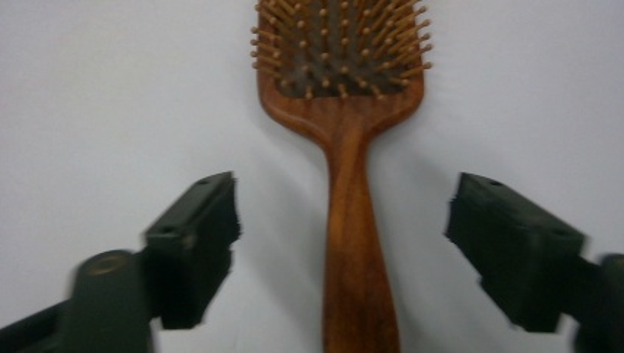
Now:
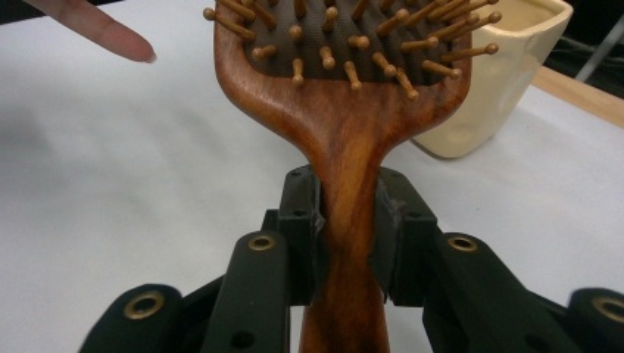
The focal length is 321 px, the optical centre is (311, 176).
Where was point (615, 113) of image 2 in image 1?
out of view
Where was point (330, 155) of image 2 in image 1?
moved
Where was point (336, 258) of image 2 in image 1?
moved
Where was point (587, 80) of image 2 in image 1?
out of view
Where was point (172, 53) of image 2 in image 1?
out of view
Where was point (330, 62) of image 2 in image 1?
moved
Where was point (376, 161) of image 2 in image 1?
on the gripper
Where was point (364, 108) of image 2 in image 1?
moved
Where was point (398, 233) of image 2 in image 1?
on the gripper
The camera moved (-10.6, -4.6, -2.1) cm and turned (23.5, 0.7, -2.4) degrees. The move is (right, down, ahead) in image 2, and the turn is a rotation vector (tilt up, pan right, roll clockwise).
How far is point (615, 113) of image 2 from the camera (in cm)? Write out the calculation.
Same point in image 1: out of view, so can't triangulate
Depth by eye ~ 34.7 cm
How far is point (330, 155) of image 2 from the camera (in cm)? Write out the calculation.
Same point in image 1: it moved, so can't triangulate
Depth by eye ~ 8.5 cm
